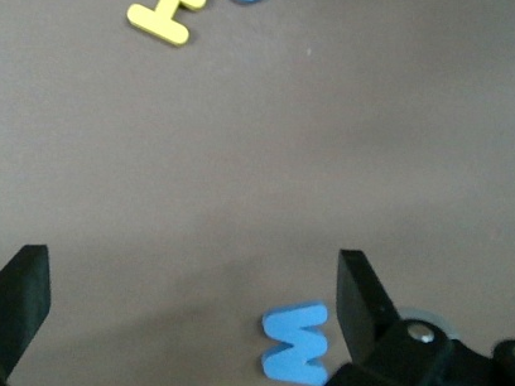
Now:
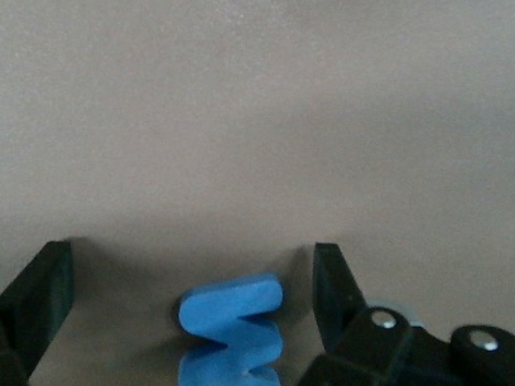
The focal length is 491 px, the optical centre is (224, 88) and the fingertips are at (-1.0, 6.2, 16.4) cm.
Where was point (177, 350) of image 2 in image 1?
[260, 349]
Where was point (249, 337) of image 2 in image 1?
[306, 340]
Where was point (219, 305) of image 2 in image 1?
[287, 320]
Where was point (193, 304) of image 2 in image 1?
[272, 320]
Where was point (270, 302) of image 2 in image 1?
[319, 318]
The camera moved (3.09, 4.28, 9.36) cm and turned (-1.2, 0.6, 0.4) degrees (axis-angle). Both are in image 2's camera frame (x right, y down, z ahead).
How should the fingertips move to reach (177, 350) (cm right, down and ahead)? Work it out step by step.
Same point in image 1: (260, 349)
Lens distortion: small
Without the rotation = (260, 349) rotated by (1.2, -0.6, -0.4) degrees = (256, 336)
Shift in x = 256 − 177 = 79 px
Pixels from centre = 256 − 224 = 32 px
Depth = (focal length × move right − pixels from centre × move ahead) / shift = (491 × 3.09 − 32 × 9.36) / 79 = (1517.19 − 299.52) / 79 = 1217.67 / 79 = 15.4 cm
Right of the camera = (x − centre x) × depth / focal length = (177 − 224) × 15.4 / 491 = -1.5 cm
Down from the camera = (y − centre y) × depth / focal length = (350 − 88) × 15.4 / 491 = 8.2 cm
Offset = (right, down, depth) − fingertips = (-1.5, 8.2, 15.4) − (-1.0, 6.2, 16.4) = (-0.5, 2.0, -1.0) cm
Is that point where the fingertips would close? no
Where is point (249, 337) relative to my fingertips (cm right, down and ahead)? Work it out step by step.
Same point in image 1: (306, 340)
Lens distortion: small
Without the rotation = (306, 340) rotated by (1.2, -0.6, -0.4) degrees = (302, 326)
Shift in x = 302 − 249 = 53 px
Pixels from centre = 302 − 224 = 78 px
Depth = (focal length × move right − pixels from centre × move ahead) / shift = (491 × 3.09 − 78 × 9.36) / 53 = (1517.19 − 730.08) / 53 = 787.11 / 53 = 14.9 cm
Right of the camera = (x − centre x) × depth / focal length = (249 − 224) × 14.9 / 491 = 0.8 cm
Down from the camera = (y − centre y) × depth / focal length = (337 − 88) × 14.9 / 491 = 7.6 cm
Offset = (right, down, depth) − fingertips = (0.8, 7.6, 14.9) − (-1.0, 6.2, 16.4) = (1.8, 1.4, -1.5) cm
Is that point where the fingertips would close? maybe
